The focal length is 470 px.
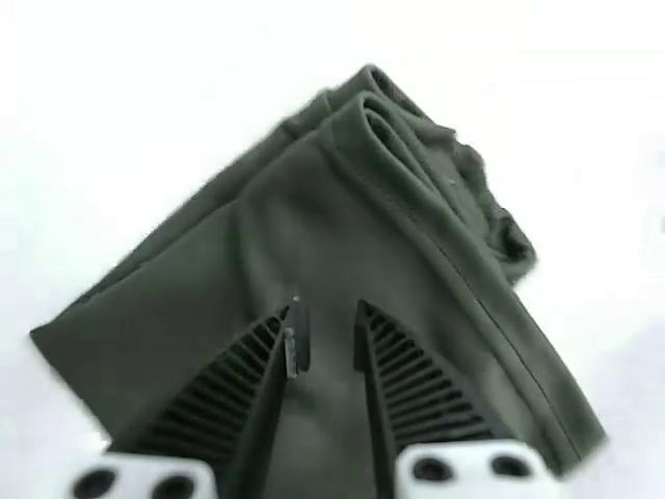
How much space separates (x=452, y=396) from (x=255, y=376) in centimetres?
4.1

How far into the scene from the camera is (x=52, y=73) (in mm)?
205

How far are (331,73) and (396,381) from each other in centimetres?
14.5

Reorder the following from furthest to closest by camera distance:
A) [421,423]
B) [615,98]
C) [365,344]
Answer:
1. [615,98]
2. [365,344]
3. [421,423]

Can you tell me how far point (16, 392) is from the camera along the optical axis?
21.5 centimetres

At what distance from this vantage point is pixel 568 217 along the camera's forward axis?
19.8 centimetres

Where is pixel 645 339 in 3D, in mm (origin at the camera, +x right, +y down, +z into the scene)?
(134, 39, 200)

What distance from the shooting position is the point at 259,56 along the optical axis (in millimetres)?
201

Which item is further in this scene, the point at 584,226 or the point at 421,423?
the point at 584,226

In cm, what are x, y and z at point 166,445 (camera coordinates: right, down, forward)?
(-2.8, 3.4, 8.1)

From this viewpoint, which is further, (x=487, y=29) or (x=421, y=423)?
(x=487, y=29)

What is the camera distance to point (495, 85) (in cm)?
19.6

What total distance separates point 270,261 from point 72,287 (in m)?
0.093

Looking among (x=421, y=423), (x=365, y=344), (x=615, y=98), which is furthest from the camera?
(x=615, y=98)

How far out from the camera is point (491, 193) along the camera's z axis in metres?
0.199

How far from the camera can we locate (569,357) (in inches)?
7.96

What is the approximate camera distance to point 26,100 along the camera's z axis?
20.6cm

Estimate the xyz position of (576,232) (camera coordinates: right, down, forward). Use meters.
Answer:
(0.103, -0.007, 0.199)

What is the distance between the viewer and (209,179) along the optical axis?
0.672 feet

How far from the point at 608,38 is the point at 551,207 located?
2.85 inches

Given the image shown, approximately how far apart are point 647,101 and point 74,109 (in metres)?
0.243

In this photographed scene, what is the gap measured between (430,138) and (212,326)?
12.2 centimetres

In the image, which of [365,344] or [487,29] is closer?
[365,344]
